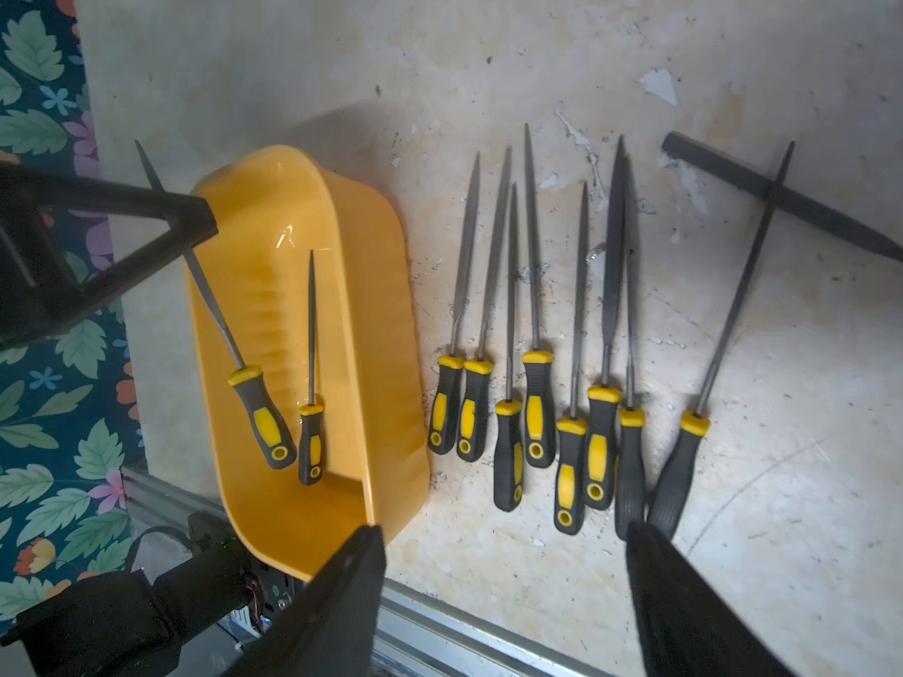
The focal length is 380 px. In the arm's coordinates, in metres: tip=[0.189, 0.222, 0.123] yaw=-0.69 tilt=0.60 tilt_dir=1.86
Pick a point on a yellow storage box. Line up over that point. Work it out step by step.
Yellow storage box: at (381, 292)
Spot straight below the gripper: (609, 413)
Gap right in the image: about -0.125 m
Gap up in the image: about 0.054 m
Image right, in the arm's axes = (cos(yaw), sin(yaw)) = (cos(-0.69), sin(-0.69)) = (0.771, -0.637)
Image up, in the arm's axes = (-sin(yaw), cos(yaw)) = (0.637, 0.771)
Move = gap right * image right + gap up * image up = -0.125 * (0.771, -0.637) + 0.054 * (0.637, 0.771) = (-0.062, 0.121) m
Goal = tip + move = (0.189, 0.222) + (-0.062, 0.121) = (0.127, 0.343) m
Length of the move = sqrt((-0.062)^2 + 0.121^2) = 0.136 m
Lined up before the move (within 0.02 m)? 0.136 >= 0.02, so no
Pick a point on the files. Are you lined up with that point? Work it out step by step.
Files: at (537, 409)
Spot straight below the gripper: (609, 413)
Gap right in the image: about -0.037 m
Gap up in the image: about -0.004 m
Image right, in the arm's axes = (cos(yaw), sin(yaw)) = (cos(-0.69), sin(-0.69)) = (0.771, -0.637)
Image up, in the arm's axes = (-sin(yaw), cos(yaw)) = (0.637, 0.771)
Move = gap right * image right + gap up * image up = -0.037 * (0.771, -0.637) + (-0.004) * (0.637, 0.771) = (-0.031, 0.020) m
Goal = tip + move = (0.189, 0.222) + (-0.031, 0.020) = (0.158, 0.242) m
Length of the move = sqrt((-0.031)^2 + 0.020^2) = 0.037 m
Lined up (within 0.02 m)? 0.037 >= 0.02, so no
